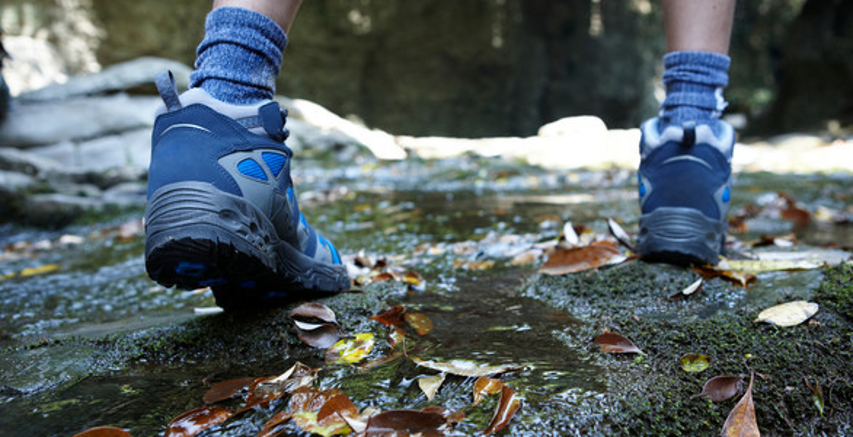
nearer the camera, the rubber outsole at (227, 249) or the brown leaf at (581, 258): the rubber outsole
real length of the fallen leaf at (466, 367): 7.0 centimetres
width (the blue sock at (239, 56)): 7.7 centimetres
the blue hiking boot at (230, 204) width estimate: 12.2 centimetres
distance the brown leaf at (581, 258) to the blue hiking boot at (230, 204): 35.9 centimetres
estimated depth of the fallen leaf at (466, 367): 45.3 centimetres
